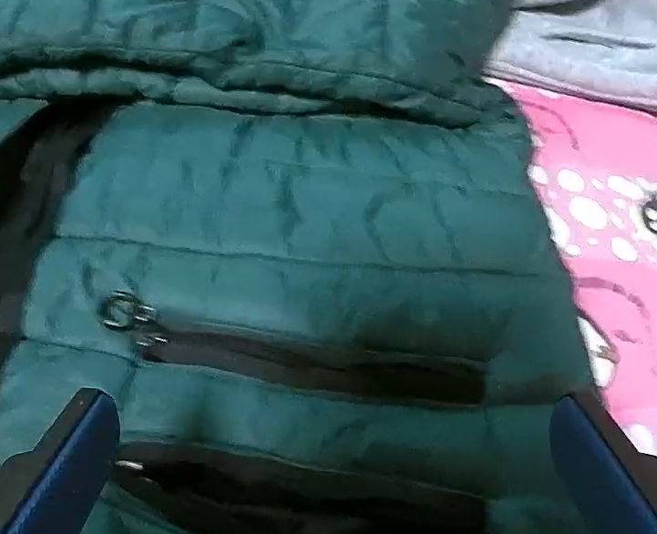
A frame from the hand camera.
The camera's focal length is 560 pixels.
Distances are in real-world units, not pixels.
Question: Measure how far pixel (294, 339) and pixel (368, 284) are from each other. Tell me briefly.
Answer: That's roughly 0.03 meters.

Question: Measure how far pixel (39, 506) and pixel (646, 64) are from each other. Tell me briefly.
Answer: That's roughly 0.40 meters.

Question: Measure how far pixel (549, 239) and pixel (232, 516) are from each other. Tell me briefly.
Answer: That's roughly 0.16 meters.

Question: Tell me how far into the scene pixel (549, 239) sits, measured from the camera. Tell me briefly.
Answer: It's roughly 0.21 meters from the lens.

